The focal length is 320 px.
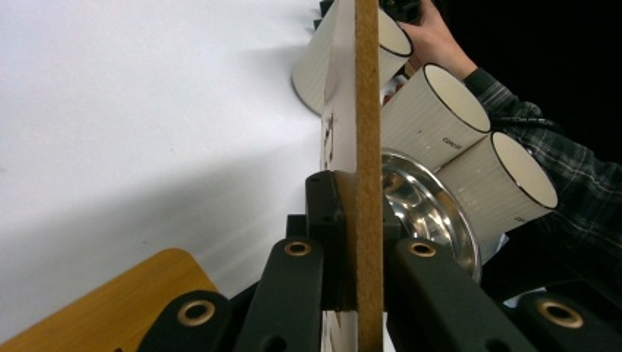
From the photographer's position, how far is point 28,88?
0.196 metres

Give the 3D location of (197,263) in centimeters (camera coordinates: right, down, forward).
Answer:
(-6.5, 5.0, 18.1)

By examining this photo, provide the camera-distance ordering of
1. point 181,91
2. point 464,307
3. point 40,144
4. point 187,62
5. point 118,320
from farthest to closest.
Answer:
point 187,62 → point 181,91 → point 40,144 → point 118,320 → point 464,307

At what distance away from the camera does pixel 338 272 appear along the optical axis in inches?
3.16

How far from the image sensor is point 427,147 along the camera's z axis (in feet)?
0.974

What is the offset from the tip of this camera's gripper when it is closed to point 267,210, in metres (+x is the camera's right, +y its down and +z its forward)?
(-0.042, 0.018, 0.125)

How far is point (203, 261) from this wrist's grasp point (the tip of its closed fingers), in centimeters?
11.9

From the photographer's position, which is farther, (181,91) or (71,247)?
(181,91)

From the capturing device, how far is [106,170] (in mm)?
193

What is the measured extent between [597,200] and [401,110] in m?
0.246

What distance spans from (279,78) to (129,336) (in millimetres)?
263

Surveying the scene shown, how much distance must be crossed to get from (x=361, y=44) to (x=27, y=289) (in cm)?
18.1

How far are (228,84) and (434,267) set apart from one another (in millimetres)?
267

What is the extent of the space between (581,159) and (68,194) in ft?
1.579

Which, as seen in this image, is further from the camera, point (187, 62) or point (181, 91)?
point (187, 62)

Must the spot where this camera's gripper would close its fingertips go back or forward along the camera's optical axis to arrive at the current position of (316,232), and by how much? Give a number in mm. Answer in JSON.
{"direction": "back", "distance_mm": 34}

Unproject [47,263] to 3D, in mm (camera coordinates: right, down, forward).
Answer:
(-129, 43, 155)

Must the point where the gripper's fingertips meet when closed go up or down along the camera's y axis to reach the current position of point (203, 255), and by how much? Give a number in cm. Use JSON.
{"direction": "down", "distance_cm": 4.2}

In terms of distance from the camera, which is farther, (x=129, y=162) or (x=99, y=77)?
(x=99, y=77)

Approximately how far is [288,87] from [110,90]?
0.164 metres

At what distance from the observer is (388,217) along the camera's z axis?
8.3 centimetres

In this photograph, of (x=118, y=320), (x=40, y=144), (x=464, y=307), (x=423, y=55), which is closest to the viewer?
(x=464, y=307)

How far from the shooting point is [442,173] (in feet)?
1.049

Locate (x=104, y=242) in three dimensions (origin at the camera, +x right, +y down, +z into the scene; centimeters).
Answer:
(-11.2, 3.6, 17.2)

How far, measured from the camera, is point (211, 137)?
9.79 inches

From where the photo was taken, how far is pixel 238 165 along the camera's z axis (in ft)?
0.810

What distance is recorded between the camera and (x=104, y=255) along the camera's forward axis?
6.64 inches
